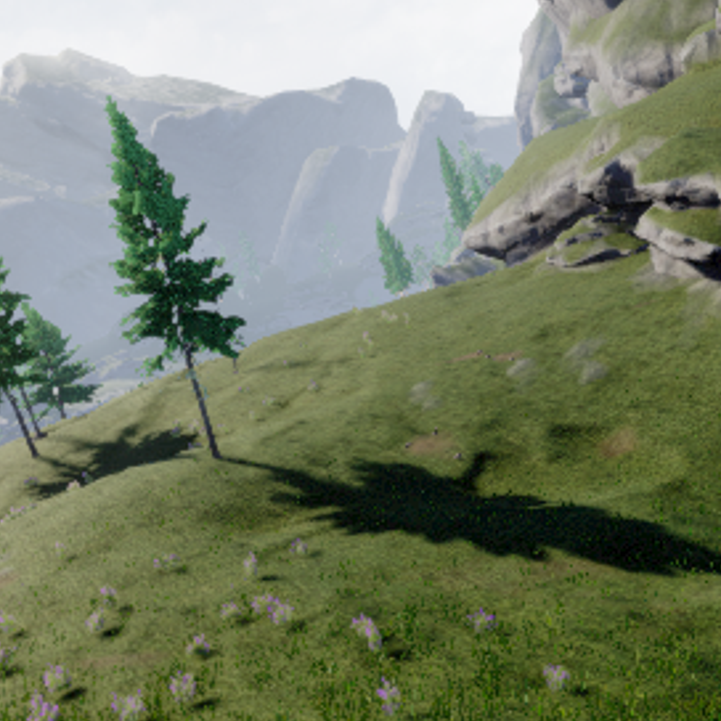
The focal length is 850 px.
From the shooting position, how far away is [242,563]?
2775 cm

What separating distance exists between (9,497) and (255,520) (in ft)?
63.3

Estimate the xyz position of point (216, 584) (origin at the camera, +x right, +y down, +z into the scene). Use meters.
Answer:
(-4.14, 6.25, 26.53)

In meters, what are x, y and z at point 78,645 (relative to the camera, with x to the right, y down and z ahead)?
(-7.36, 7.21, 24.41)

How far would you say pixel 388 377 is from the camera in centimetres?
4269

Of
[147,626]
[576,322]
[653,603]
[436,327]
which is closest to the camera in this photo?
[653,603]

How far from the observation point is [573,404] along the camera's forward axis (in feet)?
116

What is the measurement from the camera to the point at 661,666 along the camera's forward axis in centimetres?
1899

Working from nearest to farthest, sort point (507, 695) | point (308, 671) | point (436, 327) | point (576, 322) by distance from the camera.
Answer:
point (507, 695), point (308, 671), point (576, 322), point (436, 327)

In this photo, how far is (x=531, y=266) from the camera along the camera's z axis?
53.8 metres

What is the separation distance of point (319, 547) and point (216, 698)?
851 centimetres

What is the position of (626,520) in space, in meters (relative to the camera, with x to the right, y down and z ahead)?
(8.23, 4.68, 26.84)

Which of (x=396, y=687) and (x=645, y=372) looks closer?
(x=396, y=687)

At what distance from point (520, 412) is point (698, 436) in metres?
7.30

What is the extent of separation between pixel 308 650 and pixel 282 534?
28.7 ft

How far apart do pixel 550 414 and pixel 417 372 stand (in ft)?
28.4

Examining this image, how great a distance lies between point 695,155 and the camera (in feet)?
134

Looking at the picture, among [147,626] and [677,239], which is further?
[677,239]

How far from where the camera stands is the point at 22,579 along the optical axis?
29678 mm

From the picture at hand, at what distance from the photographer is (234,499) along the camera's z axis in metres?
33.2

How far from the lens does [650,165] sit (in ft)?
141

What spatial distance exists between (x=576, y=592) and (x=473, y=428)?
12780 millimetres

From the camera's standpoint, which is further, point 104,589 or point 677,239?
point 677,239
